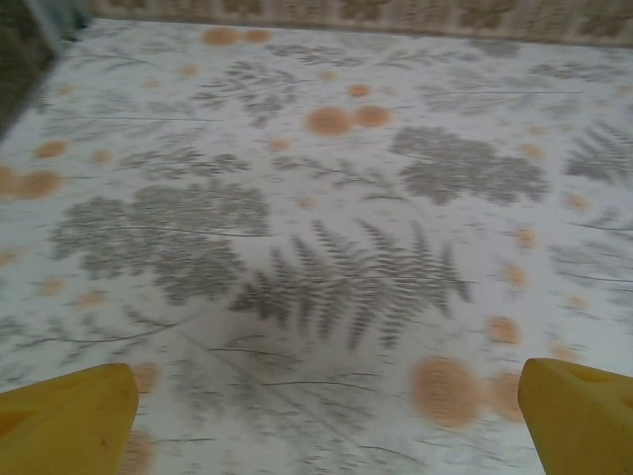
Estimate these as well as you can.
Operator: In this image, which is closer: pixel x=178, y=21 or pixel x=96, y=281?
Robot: pixel x=96, y=281
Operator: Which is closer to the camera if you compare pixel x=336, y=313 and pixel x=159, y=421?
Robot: pixel x=159, y=421
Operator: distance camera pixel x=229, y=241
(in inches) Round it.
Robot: 11
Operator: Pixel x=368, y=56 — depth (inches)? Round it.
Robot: 16
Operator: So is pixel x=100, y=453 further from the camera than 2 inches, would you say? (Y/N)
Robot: Y
